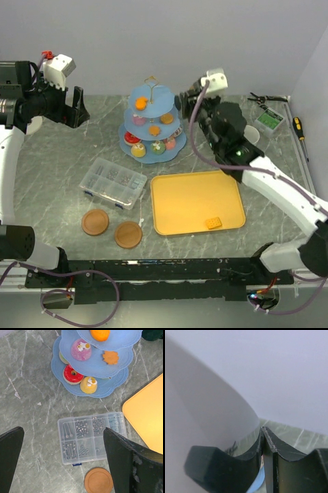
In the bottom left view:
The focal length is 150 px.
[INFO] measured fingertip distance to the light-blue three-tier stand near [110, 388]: 37.4 centimeters
